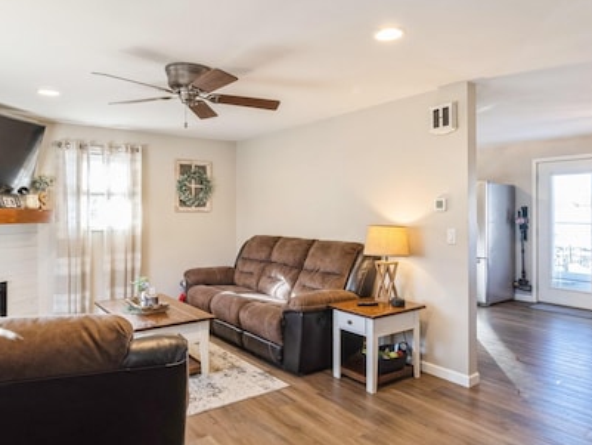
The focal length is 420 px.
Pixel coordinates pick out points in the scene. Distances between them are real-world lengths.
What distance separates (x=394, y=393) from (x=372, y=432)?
0.63 metres

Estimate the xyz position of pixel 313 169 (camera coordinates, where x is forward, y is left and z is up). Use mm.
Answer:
(4821, -199, 613)

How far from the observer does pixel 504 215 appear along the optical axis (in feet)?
20.4

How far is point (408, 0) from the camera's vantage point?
2.02 metres

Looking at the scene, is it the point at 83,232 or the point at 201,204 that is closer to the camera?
the point at 83,232

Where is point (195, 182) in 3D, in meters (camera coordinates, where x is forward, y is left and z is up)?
(5.66, 1.37, 0.54)

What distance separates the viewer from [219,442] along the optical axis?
2.46 meters

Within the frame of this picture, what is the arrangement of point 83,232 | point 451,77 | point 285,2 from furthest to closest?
point 83,232 → point 451,77 → point 285,2

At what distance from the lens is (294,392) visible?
3.16 m

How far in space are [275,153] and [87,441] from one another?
4.35 metres

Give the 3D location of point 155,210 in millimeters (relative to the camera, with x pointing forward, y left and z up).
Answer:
(5375, 1824, 154)

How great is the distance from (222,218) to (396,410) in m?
3.83

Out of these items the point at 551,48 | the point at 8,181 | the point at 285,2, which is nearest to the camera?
the point at 285,2

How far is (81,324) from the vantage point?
4.65 ft

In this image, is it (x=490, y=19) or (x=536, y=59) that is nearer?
(x=490, y=19)

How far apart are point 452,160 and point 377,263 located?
1115mm

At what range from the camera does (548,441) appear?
8.26 ft

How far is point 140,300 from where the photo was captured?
11.5 feet

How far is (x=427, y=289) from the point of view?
11.8 ft

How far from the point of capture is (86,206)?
4.75 meters

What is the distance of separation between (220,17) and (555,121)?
4252 mm

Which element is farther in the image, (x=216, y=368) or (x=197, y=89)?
(x=216, y=368)

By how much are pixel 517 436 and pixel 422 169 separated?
2038 mm
